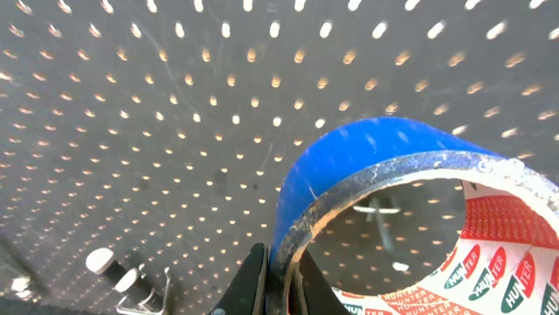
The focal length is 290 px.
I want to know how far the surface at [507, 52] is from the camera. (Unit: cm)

14.0

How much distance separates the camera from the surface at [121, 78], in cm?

17.6

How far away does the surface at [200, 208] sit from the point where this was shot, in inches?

9.1

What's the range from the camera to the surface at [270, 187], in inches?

8.2

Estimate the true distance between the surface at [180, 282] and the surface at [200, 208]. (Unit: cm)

11.9

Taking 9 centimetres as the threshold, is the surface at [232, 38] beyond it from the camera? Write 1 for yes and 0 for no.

1

